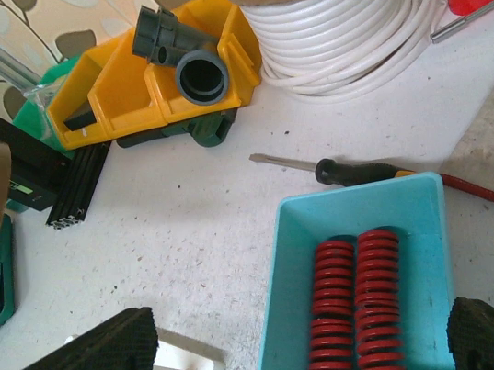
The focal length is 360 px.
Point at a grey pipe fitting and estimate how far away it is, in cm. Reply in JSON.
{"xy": [189, 65], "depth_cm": 38.6}
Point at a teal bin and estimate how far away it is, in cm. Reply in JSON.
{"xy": [432, 255], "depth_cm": 25.4}
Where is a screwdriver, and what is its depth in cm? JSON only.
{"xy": [358, 170], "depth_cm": 29.4}
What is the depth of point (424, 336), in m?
0.232
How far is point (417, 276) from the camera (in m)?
0.252
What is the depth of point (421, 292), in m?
0.246
